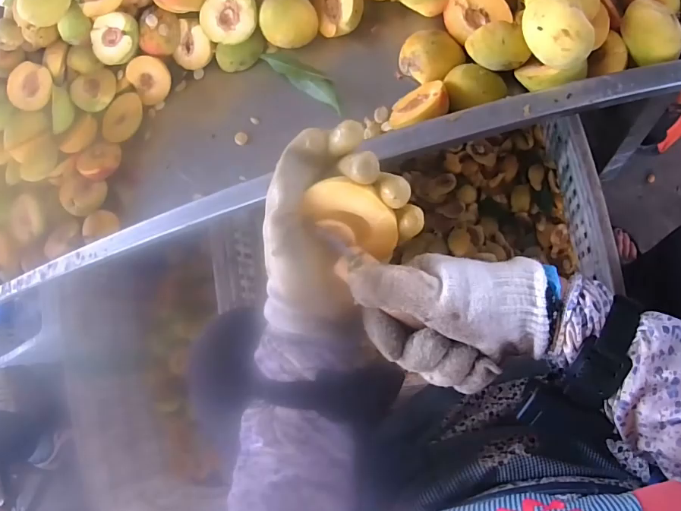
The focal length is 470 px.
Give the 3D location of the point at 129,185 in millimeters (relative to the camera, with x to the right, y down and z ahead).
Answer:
(-237, -79, 485)

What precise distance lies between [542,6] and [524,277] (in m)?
0.189

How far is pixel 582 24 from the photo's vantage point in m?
0.257

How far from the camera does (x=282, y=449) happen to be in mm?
293

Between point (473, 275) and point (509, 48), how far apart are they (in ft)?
0.596

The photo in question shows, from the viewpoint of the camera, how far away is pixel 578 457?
29.2cm

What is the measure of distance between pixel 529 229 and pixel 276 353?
0.460m

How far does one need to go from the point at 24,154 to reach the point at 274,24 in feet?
1.066

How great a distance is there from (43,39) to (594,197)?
637 mm

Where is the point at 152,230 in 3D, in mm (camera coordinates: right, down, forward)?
(-173, -24, 405)

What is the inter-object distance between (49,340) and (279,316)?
76.3 cm

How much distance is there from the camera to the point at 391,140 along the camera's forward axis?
0.337m

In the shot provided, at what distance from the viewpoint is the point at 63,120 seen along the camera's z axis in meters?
0.455

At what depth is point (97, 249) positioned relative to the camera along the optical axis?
42.5 centimetres

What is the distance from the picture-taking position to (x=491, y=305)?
0.856ft

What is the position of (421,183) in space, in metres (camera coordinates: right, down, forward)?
(0.113, -0.100, 0.639)

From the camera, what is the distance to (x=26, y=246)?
1.584ft

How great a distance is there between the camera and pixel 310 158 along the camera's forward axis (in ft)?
0.951
